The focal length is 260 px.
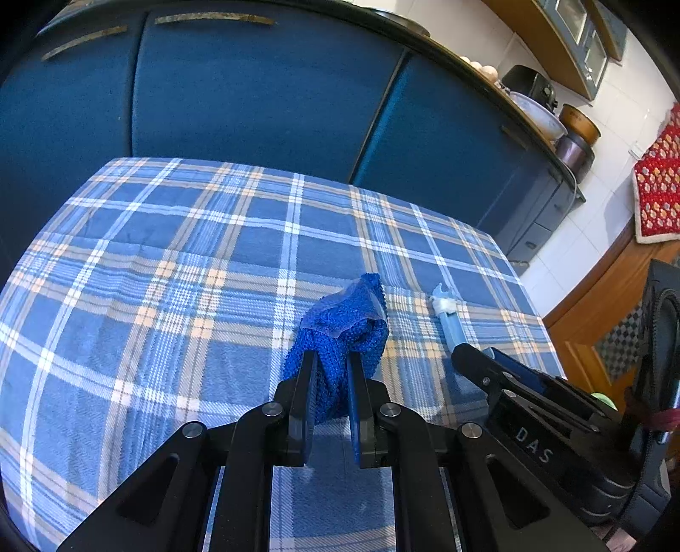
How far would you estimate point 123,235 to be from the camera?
0.15 meters

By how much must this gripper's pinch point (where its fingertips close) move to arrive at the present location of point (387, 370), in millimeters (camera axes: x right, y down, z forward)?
(33, 15, 24)

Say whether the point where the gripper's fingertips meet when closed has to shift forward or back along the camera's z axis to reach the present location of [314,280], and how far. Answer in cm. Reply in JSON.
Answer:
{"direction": "forward", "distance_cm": 5.4}

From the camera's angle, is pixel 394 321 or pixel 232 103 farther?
pixel 232 103

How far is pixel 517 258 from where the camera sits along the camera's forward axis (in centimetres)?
102.9

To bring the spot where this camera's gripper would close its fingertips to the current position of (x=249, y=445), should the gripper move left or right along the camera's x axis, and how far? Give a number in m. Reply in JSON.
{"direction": "left", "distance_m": 0.023}

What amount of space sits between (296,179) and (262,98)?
152mm

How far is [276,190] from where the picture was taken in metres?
0.25

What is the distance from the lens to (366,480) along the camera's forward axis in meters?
0.11

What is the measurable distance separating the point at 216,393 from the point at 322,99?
38.8cm

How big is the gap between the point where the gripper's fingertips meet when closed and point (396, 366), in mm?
50

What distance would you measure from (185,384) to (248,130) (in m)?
0.35

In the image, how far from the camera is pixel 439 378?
0.16 metres

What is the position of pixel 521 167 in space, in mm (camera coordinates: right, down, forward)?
(534, -349, 545)

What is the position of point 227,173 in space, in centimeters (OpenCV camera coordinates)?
(-11.6, -12.7, 24.7)

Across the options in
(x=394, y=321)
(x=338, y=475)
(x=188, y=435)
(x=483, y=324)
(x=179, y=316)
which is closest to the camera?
(x=188, y=435)

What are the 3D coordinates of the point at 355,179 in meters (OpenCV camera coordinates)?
(0.039, -0.206, 0.456)

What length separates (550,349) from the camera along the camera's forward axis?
0.23 metres

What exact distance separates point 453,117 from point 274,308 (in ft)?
1.60

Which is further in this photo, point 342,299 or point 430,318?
point 430,318

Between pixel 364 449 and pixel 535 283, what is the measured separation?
1543mm

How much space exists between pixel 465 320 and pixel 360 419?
0.564 feet

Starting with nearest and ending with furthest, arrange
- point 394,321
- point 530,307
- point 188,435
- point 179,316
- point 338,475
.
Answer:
point 188,435 → point 338,475 → point 179,316 → point 394,321 → point 530,307

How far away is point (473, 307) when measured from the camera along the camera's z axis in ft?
0.73

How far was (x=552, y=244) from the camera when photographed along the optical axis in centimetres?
101.6

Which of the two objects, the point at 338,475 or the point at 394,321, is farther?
the point at 394,321

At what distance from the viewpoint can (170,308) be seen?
0.14 m
